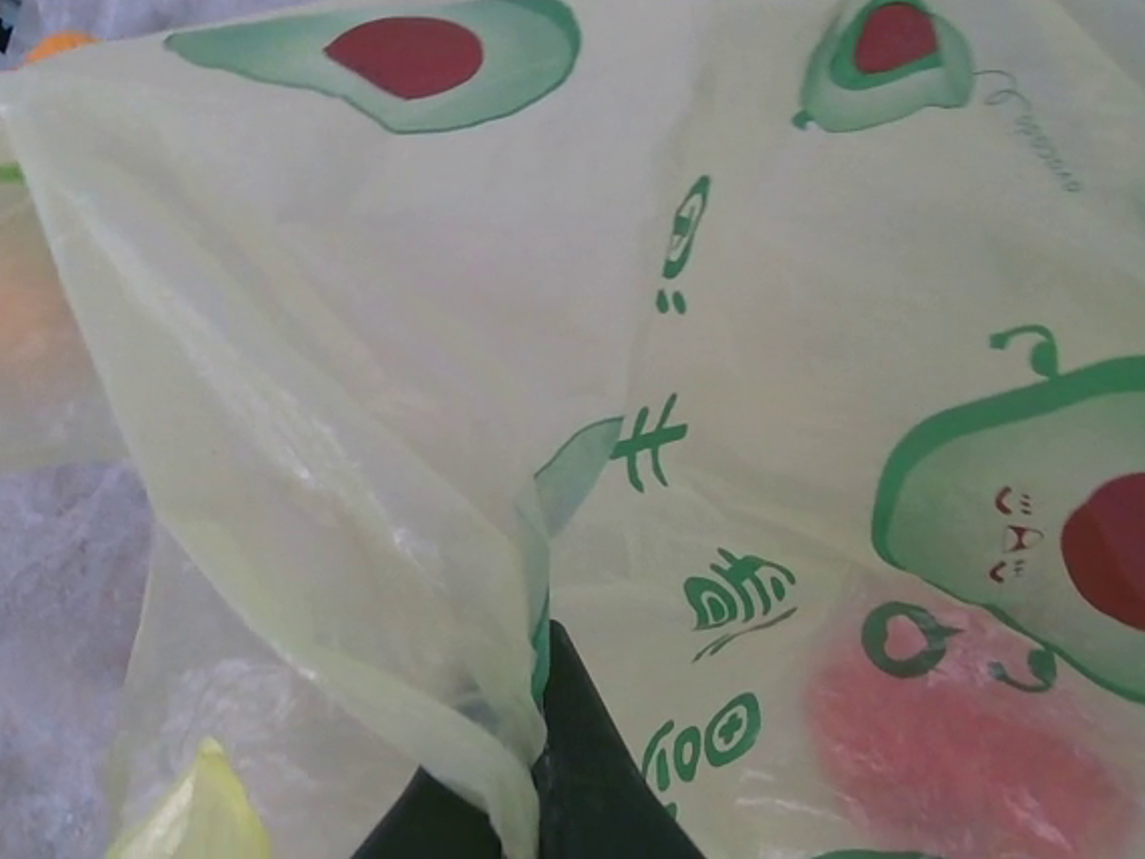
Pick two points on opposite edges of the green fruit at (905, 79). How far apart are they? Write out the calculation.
Physical size ≈ 4.6 cm
Edges: (824, 39), (957, 105)
Apparent size = √((957 − 824)² + (105 − 39)²) = 148 px
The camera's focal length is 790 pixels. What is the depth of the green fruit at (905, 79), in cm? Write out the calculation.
Depth = focal length × physical size ÷ apparent size = 790 × 4.6 ÷ 148 = 24.6 cm
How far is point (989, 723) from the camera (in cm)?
19.9
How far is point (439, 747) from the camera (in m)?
0.07
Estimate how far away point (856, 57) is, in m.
0.25
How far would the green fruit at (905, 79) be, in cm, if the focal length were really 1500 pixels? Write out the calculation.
Depth = focal length × physical size ÷ apparent size = 1500 × 4.6 ÷ 148 = 46.6 cm
